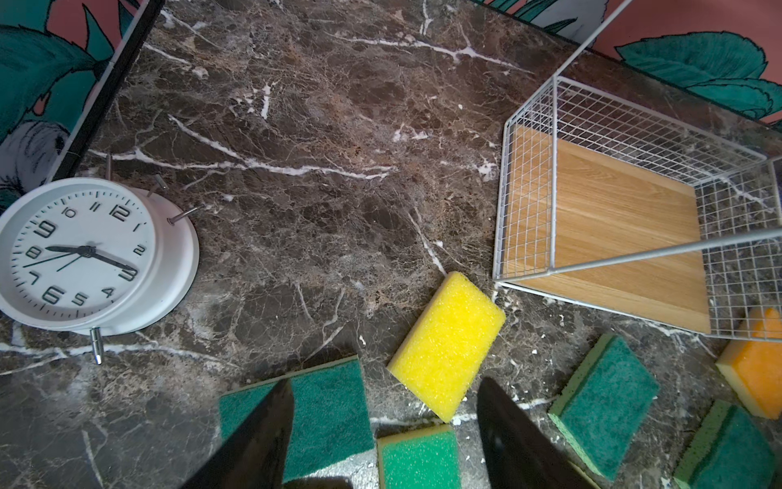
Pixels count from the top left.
Q: If the photo were rotated 180 degrees, would the white alarm clock @ (99,258) be to the left or right of the yellow sponge @ (441,353)?
[1] left
[2] right
A: 2
Q: If the yellow sponge @ (441,353) and the green sponge @ (601,406) traded places in a tray, with the yellow sponge @ (441,353) moving to where the green sponge @ (601,406) is, which way in the image would the yellow sponge @ (441,353) move, right or left?
[1] right
[2] left
A: 1
Q: To pass between the green sponge @ (601,406) and the white alarm clock @ (99,258) without going around either, which side of the white alarm clock @ (99,258) should the fingers skim past, left or right?
[1] left
[2] right
A: 2
